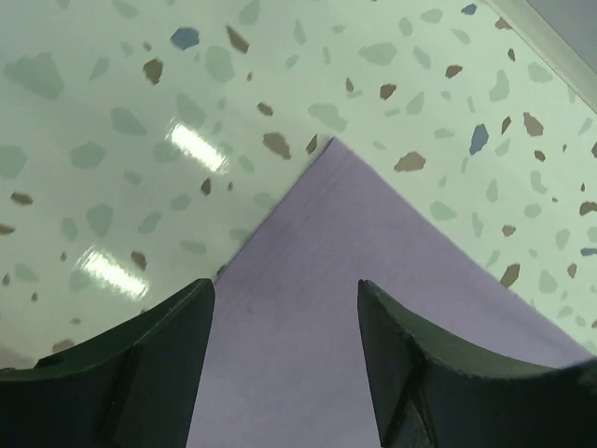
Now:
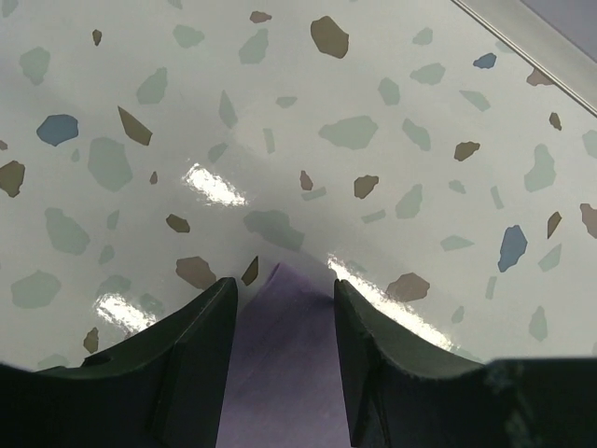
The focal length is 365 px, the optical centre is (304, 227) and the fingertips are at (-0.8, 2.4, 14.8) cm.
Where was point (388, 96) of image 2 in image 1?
[405, 30]
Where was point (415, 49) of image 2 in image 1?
out of view
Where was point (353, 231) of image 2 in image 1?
[378, 121]
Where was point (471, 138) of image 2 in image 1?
[457, 63]
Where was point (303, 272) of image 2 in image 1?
[348, 145]
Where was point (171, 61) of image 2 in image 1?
out of view
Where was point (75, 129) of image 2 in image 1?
[196, 38]
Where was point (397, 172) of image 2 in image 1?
[408, 83]
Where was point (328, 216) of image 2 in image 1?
[363, 109]
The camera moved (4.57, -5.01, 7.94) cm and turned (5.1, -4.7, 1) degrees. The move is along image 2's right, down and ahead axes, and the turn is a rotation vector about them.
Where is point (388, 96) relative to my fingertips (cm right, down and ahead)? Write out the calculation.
In image 1: (405, 30)
Lens distortion: small
With the camera's turn undone = (405, 30) rotated by (-5.1, 4.7, -1) degrees = (430, 64)
Parallax in x = 430 - 388 = 42 px
Pixels from centre = 430 - 304 = 126 px
Depth = (focal length * move right - pixels from centre * move ahead) / parallax = (365 * 4.57 - 126 * 7.94) / 42 = (1668.05 - 1000.44) / 42 = 667.61 / 42 = 15.9 cm
Right of the camera = (x - centre x) * depth / focal length = (388 - 304) * 15.9 / 365 = 3.7 cm
Down from the camera = (y - centre y) * depth / focal length = (96 - 227) * 15.9 / 365 = -5.7 cm
From the fingertips = (right, down, depth) - fingertips = (3.7, -5.7, 15.9) - (-0.8, 2.4, 14.8) = (4.5, -8.1, 1.1) cm
Would closing now pinch that exact spot? no
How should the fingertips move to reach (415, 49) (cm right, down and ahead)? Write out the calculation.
In image 1: out of view, so can't triangulate
Depth by eye ≈ 15.7 cm
Right of the camera = (x - centre x) * depth / focal length = (415 - 304) * 15.7 / 365 = 4.8 cm
Down from the camera = (y - centre y) * depth / focal length = (49 - 227) * 15.7 / 365 = -7.7 cm
From the fingertips = (right, down, depth) - fingertips = (4.8, -7.7, 15.7) - (-0.8, 2.4, 14.8) = (5.6, -10.1, 0.9) cm
Would closing now pinch that exact spot? no
